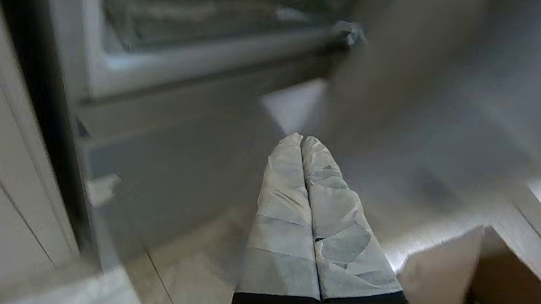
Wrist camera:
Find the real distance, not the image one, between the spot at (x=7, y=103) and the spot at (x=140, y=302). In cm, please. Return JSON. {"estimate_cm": 80.2}
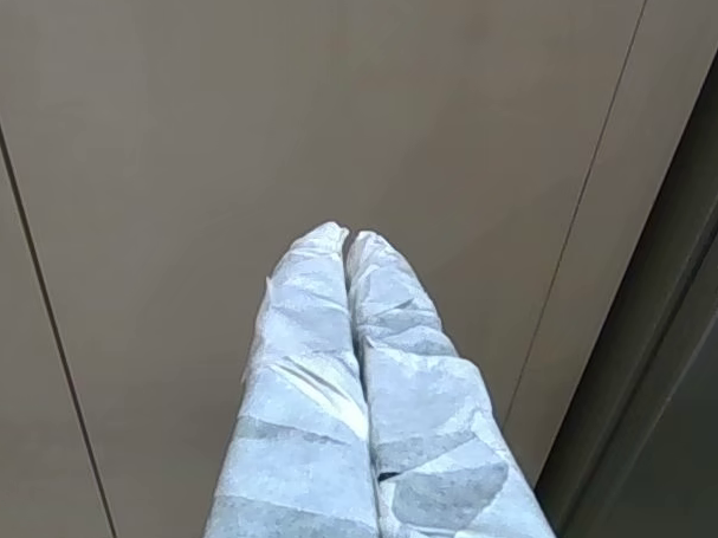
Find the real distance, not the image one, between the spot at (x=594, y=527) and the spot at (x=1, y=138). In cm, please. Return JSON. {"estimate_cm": 73.6}
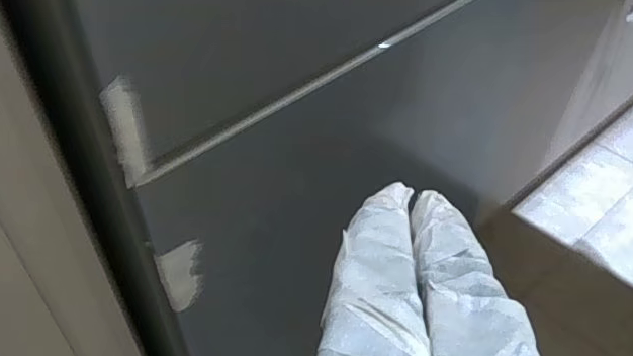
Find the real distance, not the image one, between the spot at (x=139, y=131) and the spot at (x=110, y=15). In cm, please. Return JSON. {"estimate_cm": 10.7}
